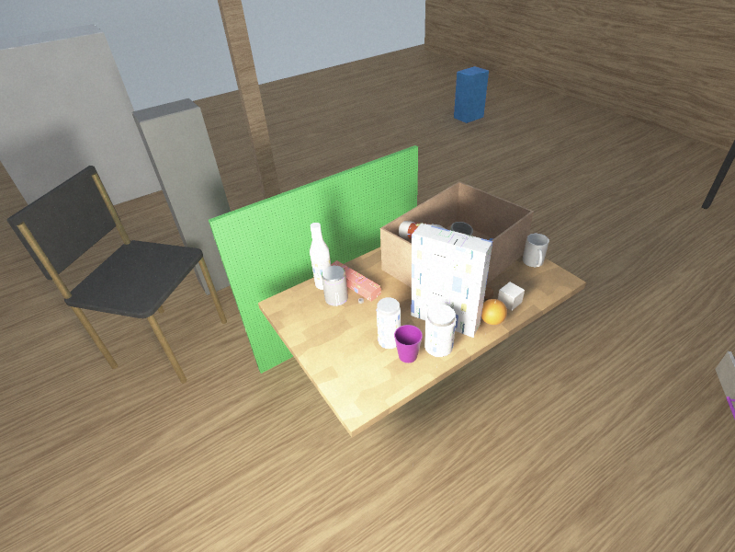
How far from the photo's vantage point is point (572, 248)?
264.0 centimetres

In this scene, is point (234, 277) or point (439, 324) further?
point (234, 277)

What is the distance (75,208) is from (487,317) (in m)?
1.678

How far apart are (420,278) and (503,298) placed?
290 mm

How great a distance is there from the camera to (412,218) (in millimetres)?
1503

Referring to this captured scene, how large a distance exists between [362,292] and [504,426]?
0.879 m

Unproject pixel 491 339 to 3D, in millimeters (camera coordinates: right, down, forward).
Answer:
(349, 178, 1267)

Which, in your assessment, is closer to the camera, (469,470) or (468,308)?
(468,308)

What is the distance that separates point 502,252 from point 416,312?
0.342 m

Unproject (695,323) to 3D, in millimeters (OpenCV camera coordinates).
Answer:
(1579, 227, 2153)

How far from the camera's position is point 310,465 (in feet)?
5.646

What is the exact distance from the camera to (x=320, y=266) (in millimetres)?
1403

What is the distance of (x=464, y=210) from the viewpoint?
1656 millimetres

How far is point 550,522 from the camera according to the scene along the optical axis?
1521 millimetres

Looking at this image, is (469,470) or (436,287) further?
(469,470)

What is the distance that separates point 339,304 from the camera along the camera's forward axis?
54.97 inches

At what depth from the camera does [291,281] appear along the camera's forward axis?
74.07 inches
